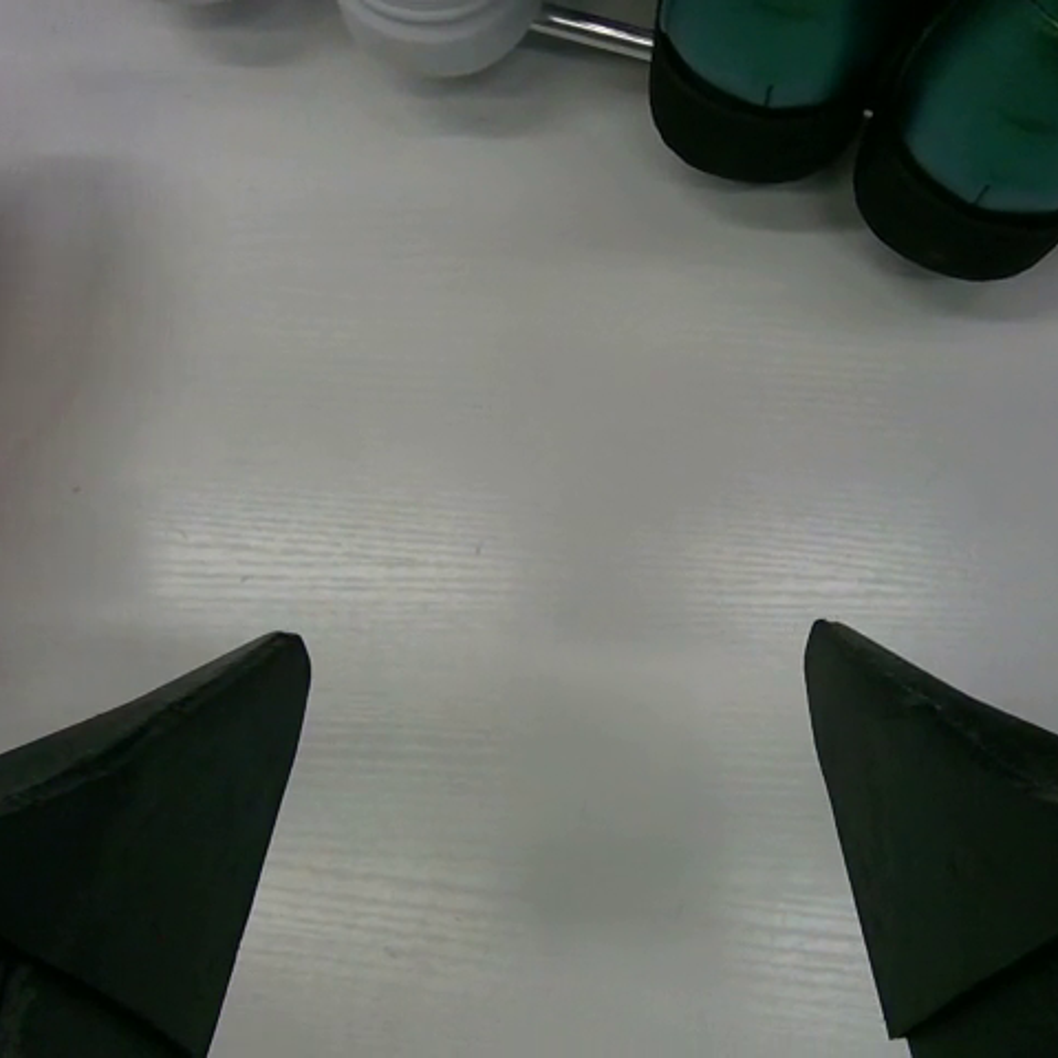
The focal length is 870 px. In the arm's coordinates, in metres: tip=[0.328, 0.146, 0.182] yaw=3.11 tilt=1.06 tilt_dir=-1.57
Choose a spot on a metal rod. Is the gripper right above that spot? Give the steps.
Metal rod: pixel (591, 31)
Going straight down, the gripper lands at: (599, 676)
Offset right in the picture ≈ 0.003 m
Offset up in the picture ≈ 0.225 m
Picture right, in the arm's axes = (cos(yaw), sin(yaw)) = (cos(3.11), sin(3.11)) = (-1.000, 0.032)
Picture up, in the arm's axes = (-sin(yaw), cos(yaw)) = (-0.032, -1.000)
Move = offset right × picture right + offset up × picture up = 0.003 × (-1.000, 0.032) + 0.225 × (-0.032, -1.000) = (-0.010, -0.225) m
Target = tip + move = (0.328, 0.146) + (-0.010, -0.225) = (0.318, -0.079) m
Length of the move = √((-0.010)² + (-0.225)²) = 0.225 m
Lined up (within 0.02 m)? 0.225 ≥ 0.02, so no
